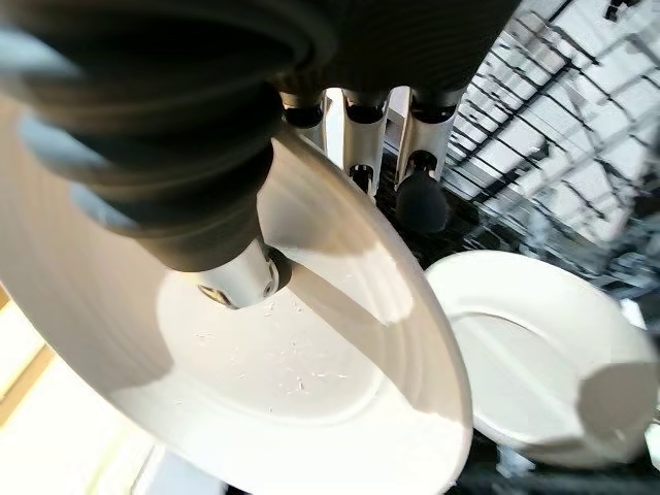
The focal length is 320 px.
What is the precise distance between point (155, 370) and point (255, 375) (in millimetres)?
55

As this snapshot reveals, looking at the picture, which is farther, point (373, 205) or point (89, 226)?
point (89, 226)

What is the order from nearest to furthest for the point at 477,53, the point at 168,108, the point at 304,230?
the point at 168,108 → the point at 477,53 → the point at 304,230

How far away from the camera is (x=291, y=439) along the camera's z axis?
0.542ft

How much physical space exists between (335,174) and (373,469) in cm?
12.3

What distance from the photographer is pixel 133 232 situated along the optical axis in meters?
0.062

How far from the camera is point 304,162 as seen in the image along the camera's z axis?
70 mm

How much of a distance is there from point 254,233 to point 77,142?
0.038m

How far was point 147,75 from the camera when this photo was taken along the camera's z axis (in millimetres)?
36

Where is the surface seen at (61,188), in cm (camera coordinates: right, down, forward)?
(-11.1, -3.3, 14.4)

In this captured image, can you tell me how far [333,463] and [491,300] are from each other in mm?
264

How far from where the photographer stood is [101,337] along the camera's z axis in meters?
0.163

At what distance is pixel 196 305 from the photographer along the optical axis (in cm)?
15.0

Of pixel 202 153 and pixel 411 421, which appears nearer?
pixel 202 153

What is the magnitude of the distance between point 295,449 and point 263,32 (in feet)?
0.568

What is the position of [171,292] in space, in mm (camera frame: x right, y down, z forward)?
(-66, 14, 152)

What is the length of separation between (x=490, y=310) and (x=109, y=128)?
1.237 feet

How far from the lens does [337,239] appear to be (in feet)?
0.289

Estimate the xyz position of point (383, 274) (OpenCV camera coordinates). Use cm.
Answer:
(1.8, 0.3, 8.6)

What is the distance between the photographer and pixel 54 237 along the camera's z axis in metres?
0.155

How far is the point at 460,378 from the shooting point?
0.293 ft

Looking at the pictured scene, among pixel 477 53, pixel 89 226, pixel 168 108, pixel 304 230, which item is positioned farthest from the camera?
pixel 89 226
